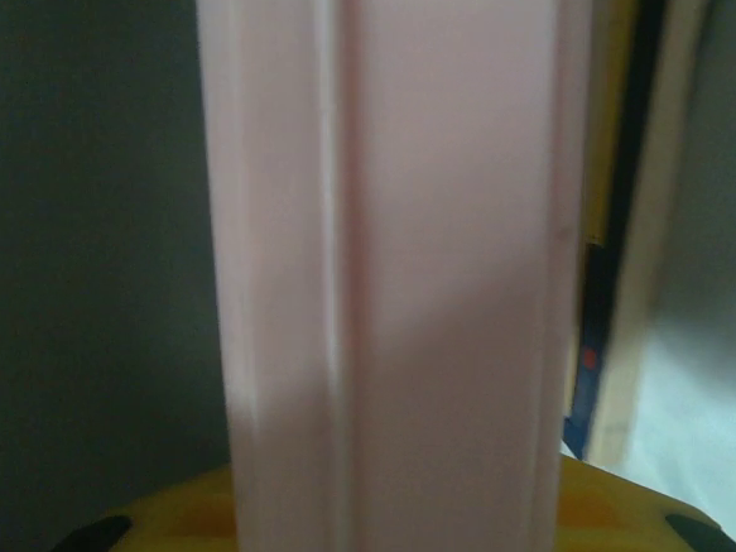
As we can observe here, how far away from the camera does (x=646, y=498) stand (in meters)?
0.06

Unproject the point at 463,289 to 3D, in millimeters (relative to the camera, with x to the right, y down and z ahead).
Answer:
(10, 1, 52)

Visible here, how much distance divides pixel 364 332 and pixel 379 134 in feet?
0.07

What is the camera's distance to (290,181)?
0.164ft

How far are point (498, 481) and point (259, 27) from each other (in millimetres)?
53

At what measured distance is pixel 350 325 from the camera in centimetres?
5.2

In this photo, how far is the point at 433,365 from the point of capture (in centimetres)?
5.2

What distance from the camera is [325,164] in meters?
0.05

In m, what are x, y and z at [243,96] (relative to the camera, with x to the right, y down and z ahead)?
(-0.012, -0.017, 0.048)

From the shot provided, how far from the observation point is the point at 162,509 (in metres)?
0.07

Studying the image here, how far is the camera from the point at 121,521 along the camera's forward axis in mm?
63

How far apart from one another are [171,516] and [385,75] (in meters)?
0.06

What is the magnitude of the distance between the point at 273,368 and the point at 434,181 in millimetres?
25

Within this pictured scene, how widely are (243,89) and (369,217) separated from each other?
17 mm

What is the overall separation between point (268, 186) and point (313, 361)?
0.02 m

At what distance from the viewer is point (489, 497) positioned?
54 millimetres

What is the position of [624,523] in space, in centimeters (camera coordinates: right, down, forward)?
(3.1, 3.0, 5.9)

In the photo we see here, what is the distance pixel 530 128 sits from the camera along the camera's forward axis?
5.0 centimetres
